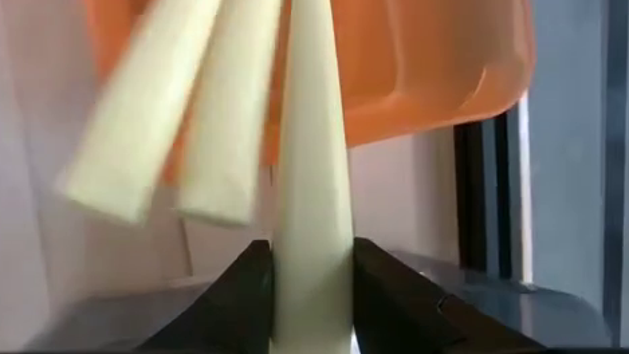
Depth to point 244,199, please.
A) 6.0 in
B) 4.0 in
B) 4.0 in
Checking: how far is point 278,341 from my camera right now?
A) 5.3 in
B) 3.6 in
B) 3.6 in
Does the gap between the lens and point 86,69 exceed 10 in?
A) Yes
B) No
B) No
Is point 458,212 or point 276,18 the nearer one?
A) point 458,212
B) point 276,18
B) point 276,18
